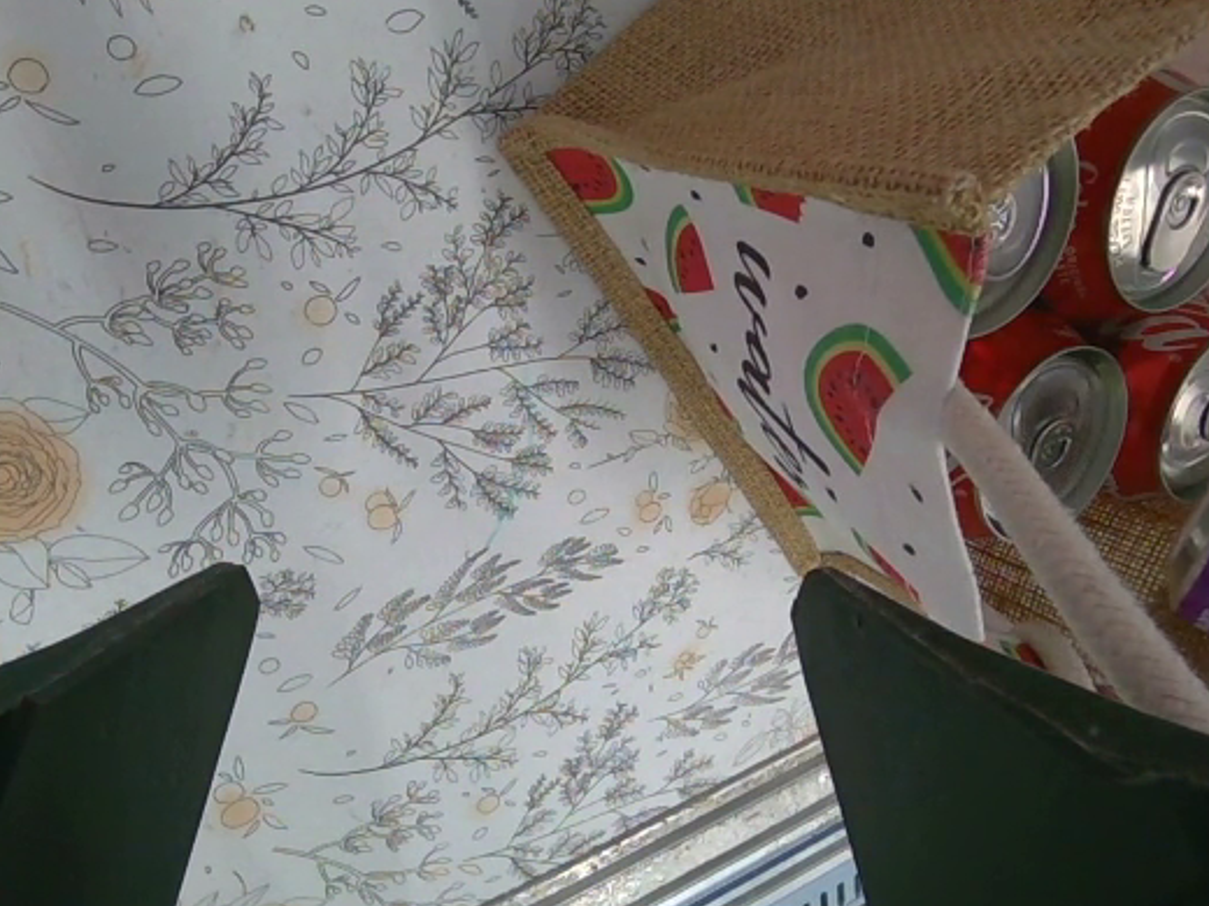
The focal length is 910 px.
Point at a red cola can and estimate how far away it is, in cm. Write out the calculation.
Pixel: (1170, 152)
Edge pixels: (1132, 314), (1184, 80)
Apparent size = sqrt((1184 - 1132)^2 + (314 - 80)^2) = 240 px
Actual size ≈ 5.5 cm
Distance from the camera = focal length * actual size / apparent size = 910 * 5.5 / 240 = 20.9 cm
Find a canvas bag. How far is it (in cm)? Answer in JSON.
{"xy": [880, 56], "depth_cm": 19.9}
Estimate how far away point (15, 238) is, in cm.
22.3
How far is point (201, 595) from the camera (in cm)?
12.8
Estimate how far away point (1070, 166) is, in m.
0.197
